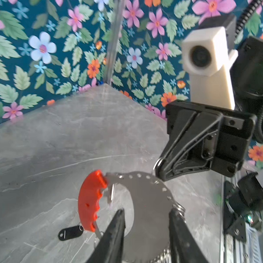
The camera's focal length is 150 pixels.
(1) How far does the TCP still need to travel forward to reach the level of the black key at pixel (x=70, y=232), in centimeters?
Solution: About 13.8 cm along the axis.
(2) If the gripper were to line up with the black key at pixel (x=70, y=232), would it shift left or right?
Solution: The answer is left.
